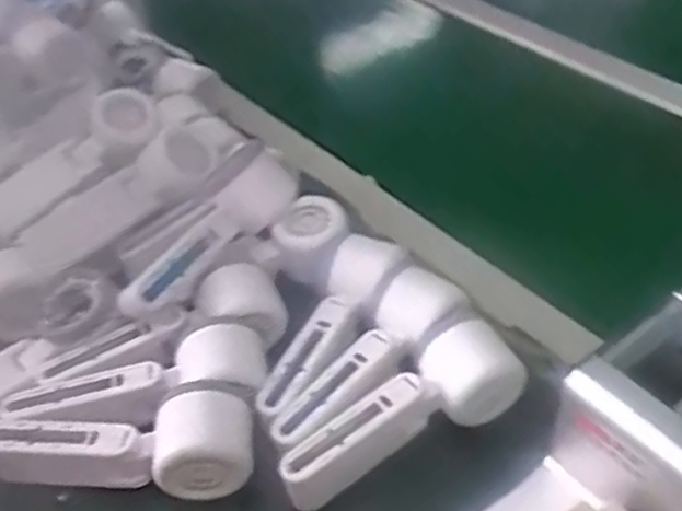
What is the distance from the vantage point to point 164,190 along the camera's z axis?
61.1cm

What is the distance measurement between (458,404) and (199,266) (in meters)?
0.199

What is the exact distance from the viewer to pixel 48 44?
0.683m

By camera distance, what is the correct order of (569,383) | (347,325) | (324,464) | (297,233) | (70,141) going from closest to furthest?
(569,383)
(324,464)
(347,325)
(297,233)
(70,141)

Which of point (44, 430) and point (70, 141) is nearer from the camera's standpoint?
point (44, 430)

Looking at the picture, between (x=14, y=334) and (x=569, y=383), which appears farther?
(x=14, y=334)

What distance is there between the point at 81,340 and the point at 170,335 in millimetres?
60

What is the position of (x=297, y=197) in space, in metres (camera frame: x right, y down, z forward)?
(-0.033, -0.045, 0.617)

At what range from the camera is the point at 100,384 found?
1.691 feet

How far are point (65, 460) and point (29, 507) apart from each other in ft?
0.137

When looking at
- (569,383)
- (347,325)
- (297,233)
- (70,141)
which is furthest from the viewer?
(70,141)

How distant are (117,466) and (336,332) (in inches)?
6.22

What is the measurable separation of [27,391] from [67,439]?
0.158ft

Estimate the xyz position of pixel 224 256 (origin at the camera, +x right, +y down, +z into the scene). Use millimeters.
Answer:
(-82, 1, 573)

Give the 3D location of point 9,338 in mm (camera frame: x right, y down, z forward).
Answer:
(-225, 57, 557)

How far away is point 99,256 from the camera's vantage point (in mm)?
576

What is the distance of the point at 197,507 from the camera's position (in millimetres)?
493

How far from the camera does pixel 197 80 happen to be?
28.55 inches

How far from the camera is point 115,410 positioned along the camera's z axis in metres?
0.508

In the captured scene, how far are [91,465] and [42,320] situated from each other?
0.384 feet

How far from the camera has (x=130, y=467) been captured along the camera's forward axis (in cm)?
49.0

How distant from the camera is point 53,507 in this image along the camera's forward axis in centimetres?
50.3

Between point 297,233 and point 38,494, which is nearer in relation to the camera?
point 38,494
